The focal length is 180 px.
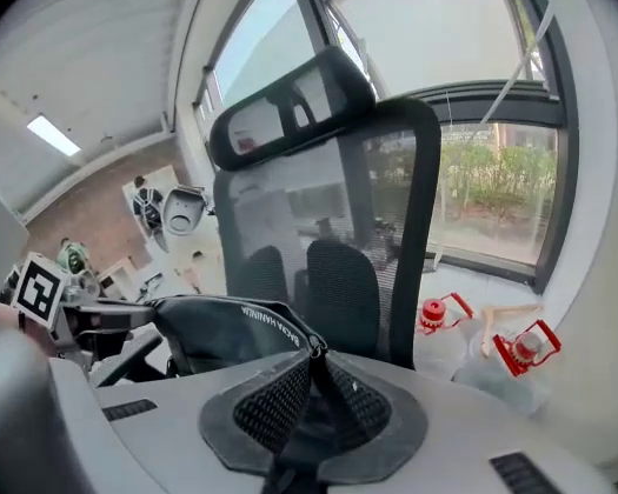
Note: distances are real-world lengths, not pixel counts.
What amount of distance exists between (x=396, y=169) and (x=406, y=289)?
0.184 metres

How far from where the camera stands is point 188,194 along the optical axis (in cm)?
127.7

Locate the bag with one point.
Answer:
(226,327)

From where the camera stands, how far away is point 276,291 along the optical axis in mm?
361

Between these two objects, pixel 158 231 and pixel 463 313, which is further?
pixel 158 231

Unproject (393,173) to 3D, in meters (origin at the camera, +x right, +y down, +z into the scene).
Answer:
(0.127, -0.115, 0.248)

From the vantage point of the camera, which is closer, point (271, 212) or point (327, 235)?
point (327, 235)

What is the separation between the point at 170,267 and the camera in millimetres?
2519

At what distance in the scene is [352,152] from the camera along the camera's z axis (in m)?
0.278

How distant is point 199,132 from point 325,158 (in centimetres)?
316.7

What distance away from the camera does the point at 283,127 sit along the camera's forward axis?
316mm

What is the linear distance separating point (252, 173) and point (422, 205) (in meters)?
0.344

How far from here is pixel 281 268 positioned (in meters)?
0.354

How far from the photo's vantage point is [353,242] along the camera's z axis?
0.933 ft

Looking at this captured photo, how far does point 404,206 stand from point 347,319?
0.206 m

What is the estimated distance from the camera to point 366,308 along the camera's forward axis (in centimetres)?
27.2

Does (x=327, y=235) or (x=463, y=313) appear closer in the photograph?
(x=327, y=235)

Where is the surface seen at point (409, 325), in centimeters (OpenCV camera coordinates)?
(15.6, 12.0, 23.7)
